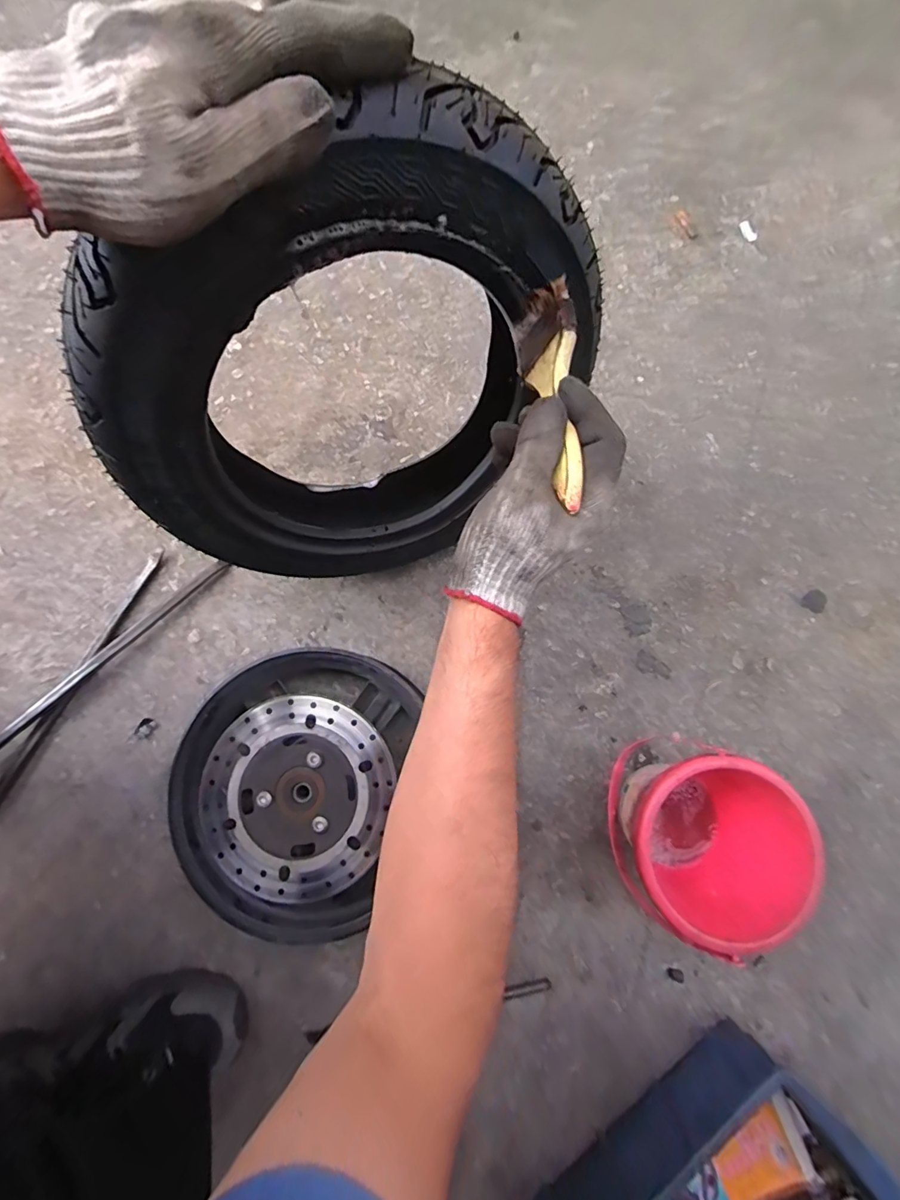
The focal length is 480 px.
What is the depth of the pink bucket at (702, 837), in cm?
44.9
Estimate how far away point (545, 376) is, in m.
0.292
